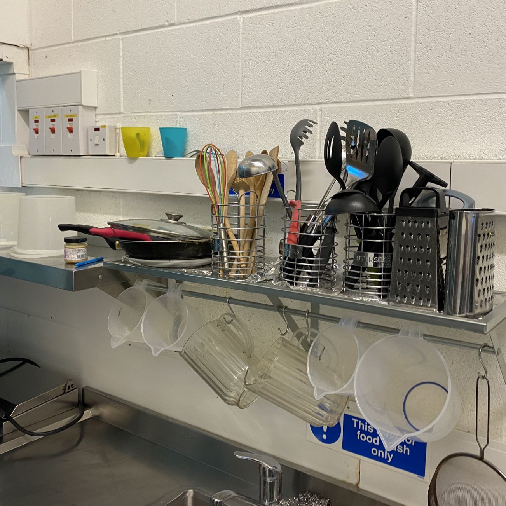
Estimate the distance that separates the frying pan at [145, 245] and the white plastic container at [406, 389]. In feet, please.
approximately 1.9 feet
Looking at the white plastic container at [406, 389], how wide is it? In feet, please.
approximately 0.6 feet
Next: the white plastic container at [406, 389] or the frying pan at [145, 245], which is closer to the camera?
the white plastic container
